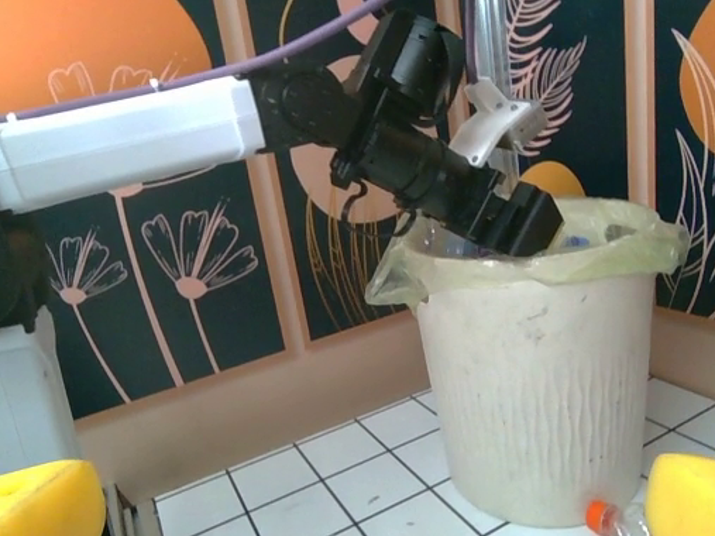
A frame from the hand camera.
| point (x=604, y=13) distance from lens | 75cm |
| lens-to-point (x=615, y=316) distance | 49cm |
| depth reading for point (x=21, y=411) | 39cm |
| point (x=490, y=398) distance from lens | 53cm |
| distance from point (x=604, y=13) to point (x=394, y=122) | 50cm |
